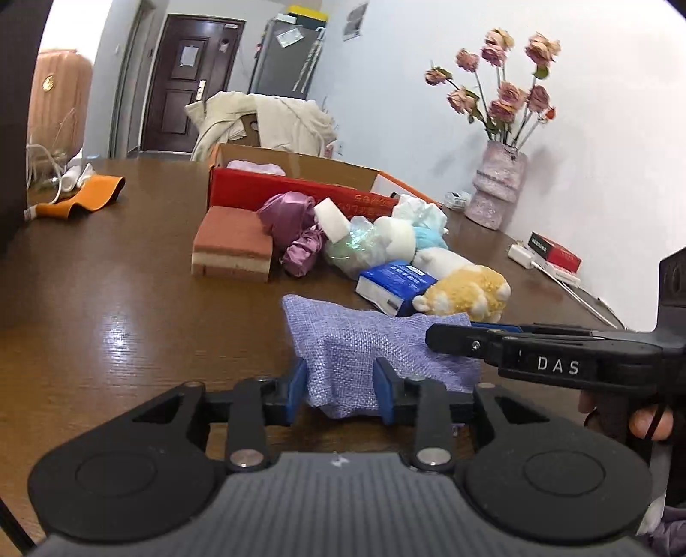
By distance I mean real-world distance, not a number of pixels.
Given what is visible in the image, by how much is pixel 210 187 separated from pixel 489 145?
744 millimetres

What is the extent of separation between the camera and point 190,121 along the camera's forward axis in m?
3.720

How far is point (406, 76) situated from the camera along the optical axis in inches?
50.58

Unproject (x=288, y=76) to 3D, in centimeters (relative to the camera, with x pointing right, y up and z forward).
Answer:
(-50.7, 197.7, 252.6)

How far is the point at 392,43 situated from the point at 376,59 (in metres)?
0.181

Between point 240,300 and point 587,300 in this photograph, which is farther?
point 587,300

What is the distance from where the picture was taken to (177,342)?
188 mm

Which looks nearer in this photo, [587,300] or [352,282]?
[352,282]

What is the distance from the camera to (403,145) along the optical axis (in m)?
1.330

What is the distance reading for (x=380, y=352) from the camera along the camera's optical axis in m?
0.174

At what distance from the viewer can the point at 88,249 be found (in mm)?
239

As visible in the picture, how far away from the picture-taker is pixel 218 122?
39.29 inches

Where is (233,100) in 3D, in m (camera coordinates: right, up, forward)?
(-0.411, 0.695, 1.008)

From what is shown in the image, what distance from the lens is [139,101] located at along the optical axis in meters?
3.106

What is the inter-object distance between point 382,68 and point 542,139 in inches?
45.80

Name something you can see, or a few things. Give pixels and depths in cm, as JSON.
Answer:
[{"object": "purple cloth", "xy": [369, 343], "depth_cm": 17.4}]

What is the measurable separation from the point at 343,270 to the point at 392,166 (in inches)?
48.85
